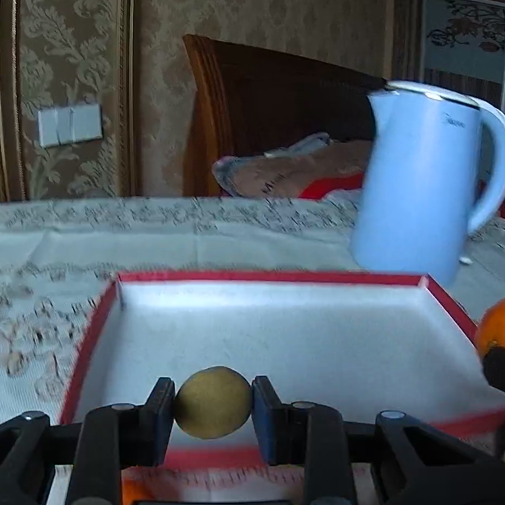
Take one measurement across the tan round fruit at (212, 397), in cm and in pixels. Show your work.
True size ~ 2.6 cm
Opposite edges: (212, 367), (212, 438)
Size in the image = 438 - 367 = 71 px
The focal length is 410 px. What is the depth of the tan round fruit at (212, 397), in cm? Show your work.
Distance from the camera = focal length * true size / size in the image = 410 * 2.6 / 71 = 15.0 cm
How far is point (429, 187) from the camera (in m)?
0.407
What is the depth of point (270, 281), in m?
0.381
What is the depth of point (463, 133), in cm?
37.0
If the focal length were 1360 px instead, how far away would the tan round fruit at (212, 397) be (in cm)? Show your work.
Distance from the camera = focal length * true size / size in the image = 1360 * 2.6 / 71 = 49.8 cm
